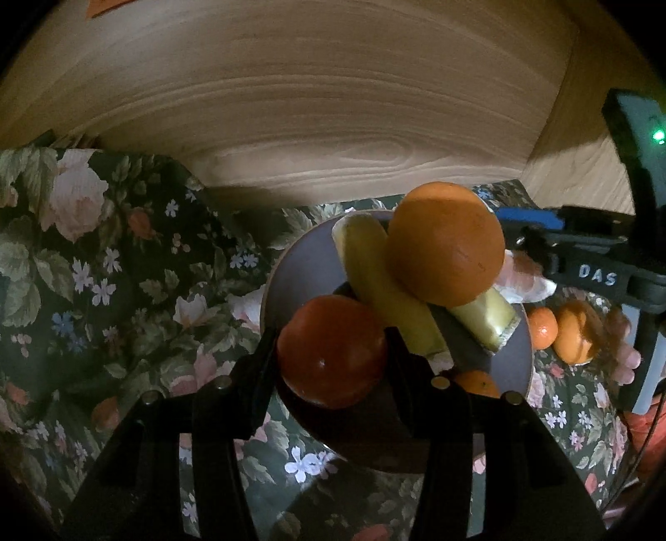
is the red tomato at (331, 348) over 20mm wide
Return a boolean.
True
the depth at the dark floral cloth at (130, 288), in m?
About 0.105m
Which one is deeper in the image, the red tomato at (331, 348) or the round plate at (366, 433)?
The round plate
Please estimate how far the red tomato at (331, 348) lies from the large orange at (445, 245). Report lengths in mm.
About 63mm
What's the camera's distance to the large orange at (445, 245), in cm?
About 10.1cm
